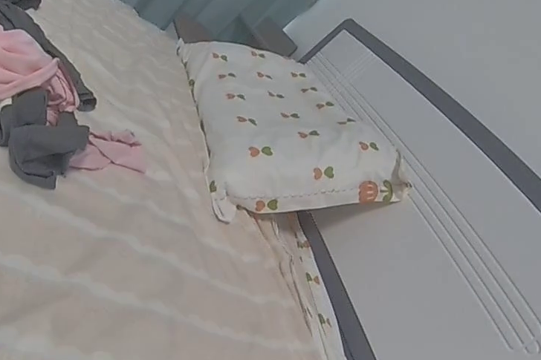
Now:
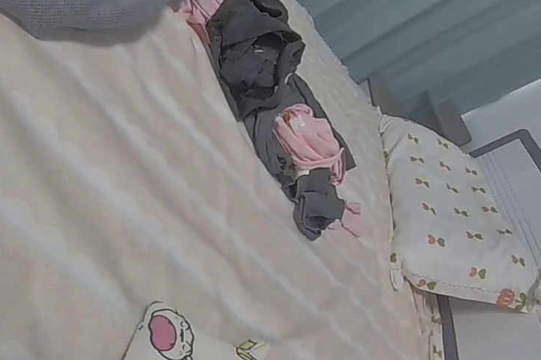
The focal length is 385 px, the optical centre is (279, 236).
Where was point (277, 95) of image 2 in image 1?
out of view
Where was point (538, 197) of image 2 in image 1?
[378, 79]
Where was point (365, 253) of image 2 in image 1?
[157, 188]
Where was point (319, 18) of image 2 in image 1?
out of view
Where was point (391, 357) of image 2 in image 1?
[228, 305]
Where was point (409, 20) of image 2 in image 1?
out of view
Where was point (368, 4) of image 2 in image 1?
out of view
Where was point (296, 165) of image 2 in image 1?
out of view
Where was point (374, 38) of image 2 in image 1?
out of view
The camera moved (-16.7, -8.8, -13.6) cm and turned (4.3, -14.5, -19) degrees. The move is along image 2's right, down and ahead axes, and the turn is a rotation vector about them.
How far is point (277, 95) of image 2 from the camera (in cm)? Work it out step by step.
Same point in image 1: out of view, so can't triangulate
Estimated depth ~ 50.0 cm
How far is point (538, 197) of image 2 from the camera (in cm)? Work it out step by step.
Same point in image 1: (378, 79)
Lens distortion: too large to triangulate
Estimated depth ~ 101.5 cm
